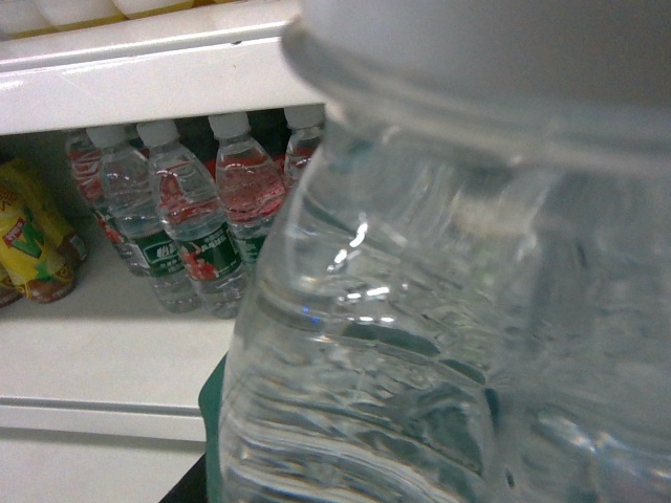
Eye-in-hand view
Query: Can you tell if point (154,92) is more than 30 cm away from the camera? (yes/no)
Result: no
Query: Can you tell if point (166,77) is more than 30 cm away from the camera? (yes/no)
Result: no
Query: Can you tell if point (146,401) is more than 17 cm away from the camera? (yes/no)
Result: yes
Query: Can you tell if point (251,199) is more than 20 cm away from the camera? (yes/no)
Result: yes
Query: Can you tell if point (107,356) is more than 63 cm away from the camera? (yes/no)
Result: no
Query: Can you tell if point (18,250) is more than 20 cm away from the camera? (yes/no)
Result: yes
